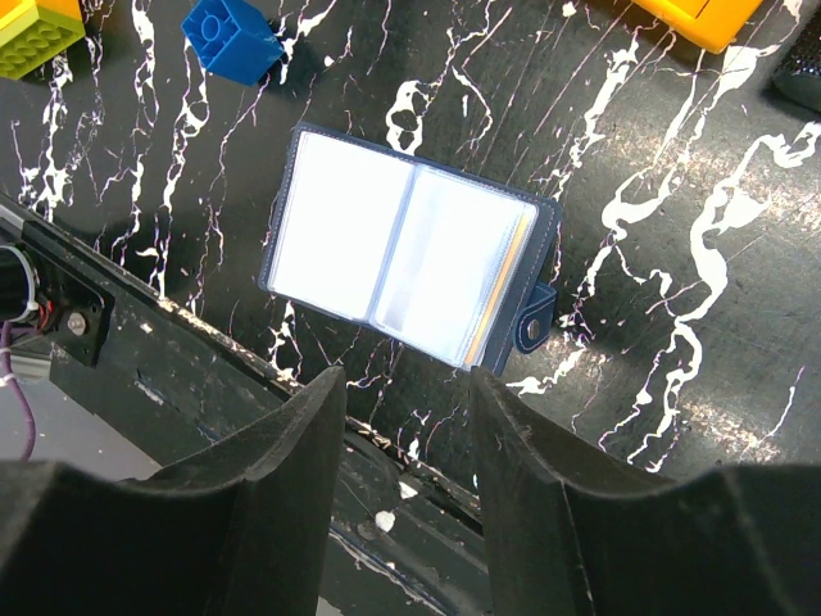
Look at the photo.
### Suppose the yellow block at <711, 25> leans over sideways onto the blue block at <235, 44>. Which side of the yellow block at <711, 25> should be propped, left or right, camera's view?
left

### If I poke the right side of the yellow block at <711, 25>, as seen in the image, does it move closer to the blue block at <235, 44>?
yes

